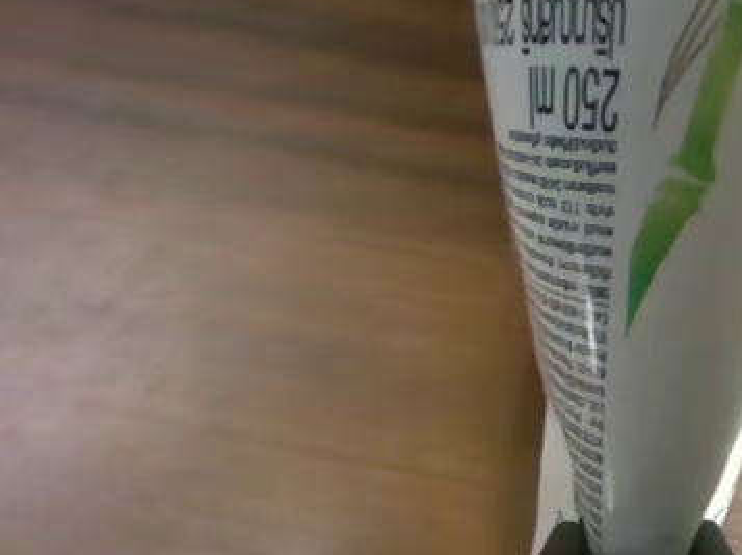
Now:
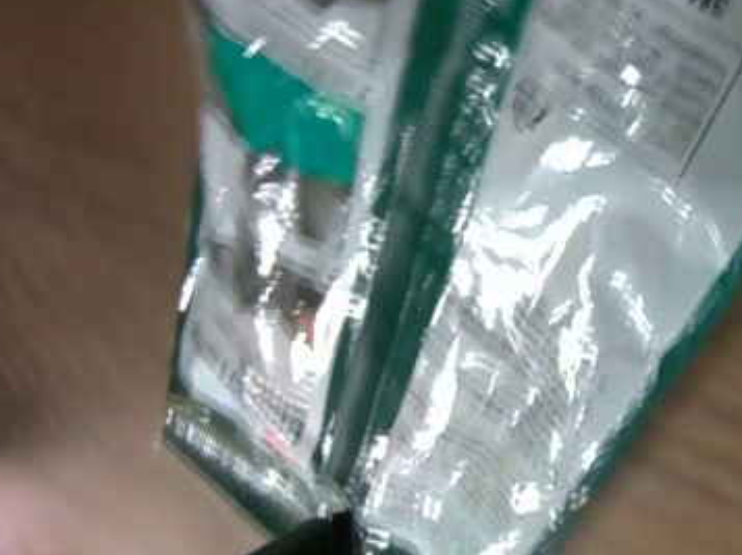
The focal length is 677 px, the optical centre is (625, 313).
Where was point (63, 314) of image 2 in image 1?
out of view
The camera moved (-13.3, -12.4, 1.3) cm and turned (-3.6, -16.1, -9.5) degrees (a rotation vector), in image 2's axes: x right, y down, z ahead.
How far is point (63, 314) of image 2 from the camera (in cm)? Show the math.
Match in image 1: out of view, so can't triangulate
Depth by eye ≈ 27.3 cm
